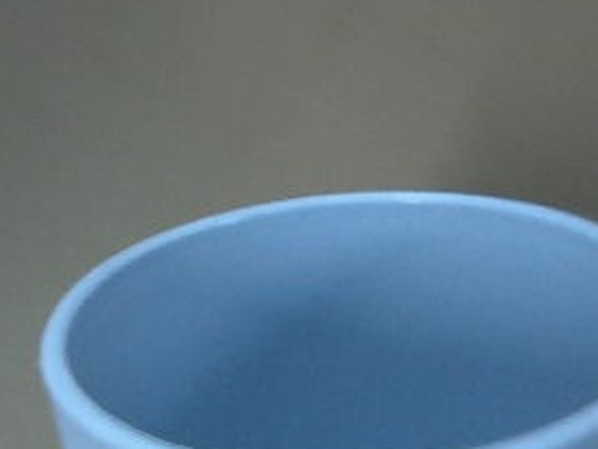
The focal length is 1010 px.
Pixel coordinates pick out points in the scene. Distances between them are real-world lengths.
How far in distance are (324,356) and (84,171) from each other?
90 mm

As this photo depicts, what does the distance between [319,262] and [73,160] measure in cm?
8.9

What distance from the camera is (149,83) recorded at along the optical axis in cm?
23.1

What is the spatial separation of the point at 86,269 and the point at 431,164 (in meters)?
0.084

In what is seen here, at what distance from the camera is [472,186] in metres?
0.233

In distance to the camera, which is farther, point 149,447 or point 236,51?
point 236,51

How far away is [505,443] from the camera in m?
0.108

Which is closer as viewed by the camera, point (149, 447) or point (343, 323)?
point (149, 447)

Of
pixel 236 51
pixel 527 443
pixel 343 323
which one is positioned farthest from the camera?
pixel 236 51

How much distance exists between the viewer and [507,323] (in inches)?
6.41

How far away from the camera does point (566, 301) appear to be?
157mm

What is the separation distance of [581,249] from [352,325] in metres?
0.039

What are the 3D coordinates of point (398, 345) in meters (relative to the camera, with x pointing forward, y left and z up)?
(0.169, -0.017, -0.020)

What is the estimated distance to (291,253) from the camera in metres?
0.167

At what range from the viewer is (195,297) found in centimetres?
16.4

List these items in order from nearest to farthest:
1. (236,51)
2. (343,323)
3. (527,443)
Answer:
(527,443), (343,323), (236,51)

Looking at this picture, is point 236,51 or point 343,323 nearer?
point 343,323

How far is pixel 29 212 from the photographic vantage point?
0.235 metres

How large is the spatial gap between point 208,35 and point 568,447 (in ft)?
0.476

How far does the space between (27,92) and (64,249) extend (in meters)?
0.037

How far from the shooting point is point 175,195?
0.234 m

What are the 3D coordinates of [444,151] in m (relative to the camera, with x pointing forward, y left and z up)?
(0.232, -0.033, 0.017)

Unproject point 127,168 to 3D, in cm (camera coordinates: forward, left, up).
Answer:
(23.4, 4.0, 1.3)
